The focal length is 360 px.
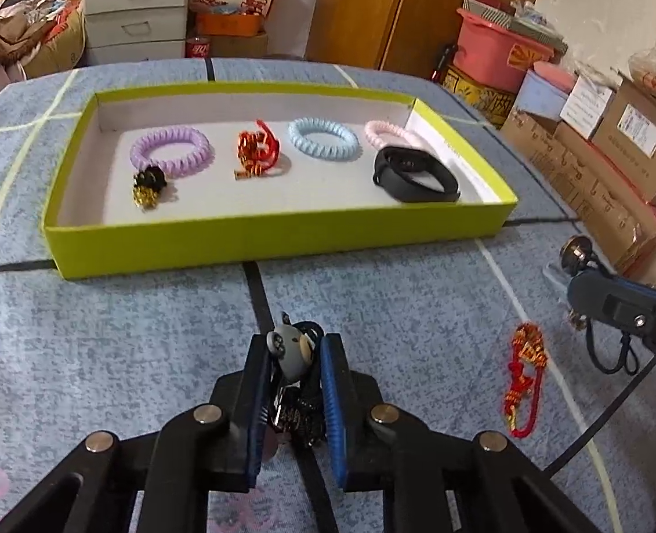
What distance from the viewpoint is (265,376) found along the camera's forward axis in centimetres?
9.7

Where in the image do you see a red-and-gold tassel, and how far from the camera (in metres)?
(525, 376), 0.162 metres

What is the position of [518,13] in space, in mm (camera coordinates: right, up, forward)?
(636, 787, 801)

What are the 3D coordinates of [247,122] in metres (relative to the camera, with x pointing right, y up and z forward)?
(-0.061, 0.112, 0.256)

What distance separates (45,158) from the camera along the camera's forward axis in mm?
182

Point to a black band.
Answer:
(415, 174)

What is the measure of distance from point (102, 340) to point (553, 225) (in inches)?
13.38

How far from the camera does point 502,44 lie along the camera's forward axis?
804 millimetres

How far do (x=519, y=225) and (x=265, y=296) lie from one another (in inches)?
8.38

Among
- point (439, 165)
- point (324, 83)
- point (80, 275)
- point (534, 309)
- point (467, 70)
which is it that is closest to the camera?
point (80, 275)

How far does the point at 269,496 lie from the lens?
10.6 cm

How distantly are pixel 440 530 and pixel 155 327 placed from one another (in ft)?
0.426

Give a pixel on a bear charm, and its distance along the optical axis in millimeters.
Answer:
(289,347), 115 millimeters

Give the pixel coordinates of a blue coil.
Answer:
(324, 138)

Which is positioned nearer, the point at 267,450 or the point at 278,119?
the point at 267,450

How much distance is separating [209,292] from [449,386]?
0.119 m

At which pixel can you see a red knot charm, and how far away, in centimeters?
(258,149), 22.1 centimeters

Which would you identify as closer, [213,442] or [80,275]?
[213,442]

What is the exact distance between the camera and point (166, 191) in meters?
0.186

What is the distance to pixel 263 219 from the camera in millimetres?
148

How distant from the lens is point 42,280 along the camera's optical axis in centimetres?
13.0

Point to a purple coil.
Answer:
(170, 151)

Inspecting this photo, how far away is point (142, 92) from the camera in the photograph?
21.0 centimetres
